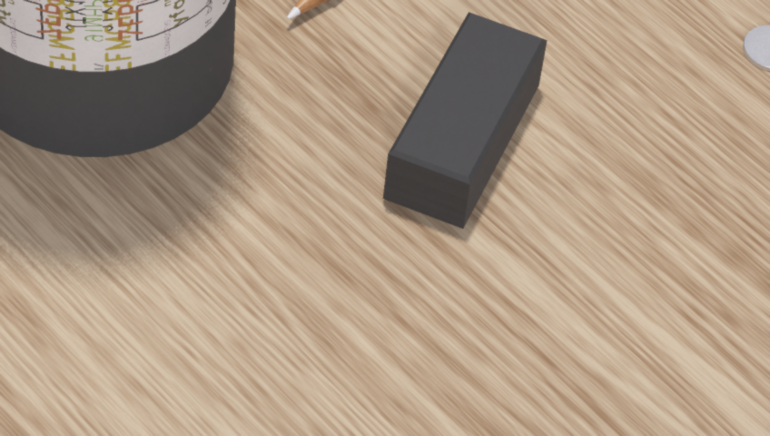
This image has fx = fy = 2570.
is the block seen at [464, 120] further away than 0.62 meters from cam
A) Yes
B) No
A
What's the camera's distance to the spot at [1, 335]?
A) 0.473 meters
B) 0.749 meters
B
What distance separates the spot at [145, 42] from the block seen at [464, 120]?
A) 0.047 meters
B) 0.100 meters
B
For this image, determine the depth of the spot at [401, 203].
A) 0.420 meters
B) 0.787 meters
B
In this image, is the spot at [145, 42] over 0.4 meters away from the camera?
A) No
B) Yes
B
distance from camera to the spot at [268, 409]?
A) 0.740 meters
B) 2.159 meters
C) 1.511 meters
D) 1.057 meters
A
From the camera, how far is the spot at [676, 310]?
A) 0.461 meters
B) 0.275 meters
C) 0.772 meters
C
